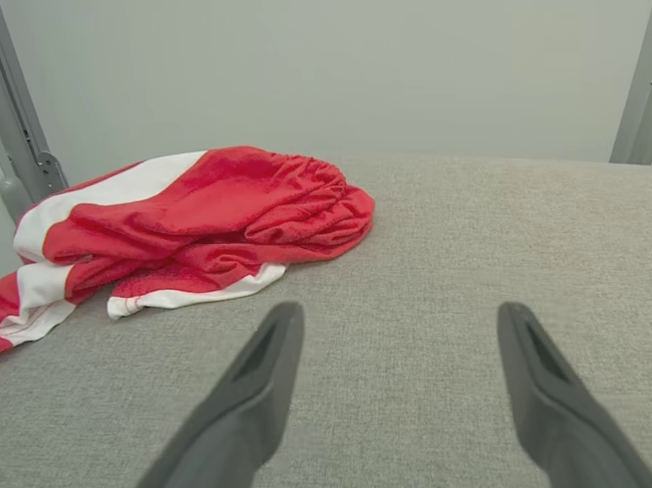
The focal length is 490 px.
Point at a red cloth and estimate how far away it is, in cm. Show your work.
Position in the image: (187, 228)
Opposite edges: (18, 269), (360, 189)
Apparent size = √((360 − 18)² + (269 − 189)²) = 351 px
Physical size ≈ 22.5 cm
Depth = focal length × physical size ÷ apparent size = 490 × 22.5 ÷ 351 = 31.4 cm
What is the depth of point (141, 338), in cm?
27.8
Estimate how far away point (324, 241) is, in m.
0.33
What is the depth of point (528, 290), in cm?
30.6
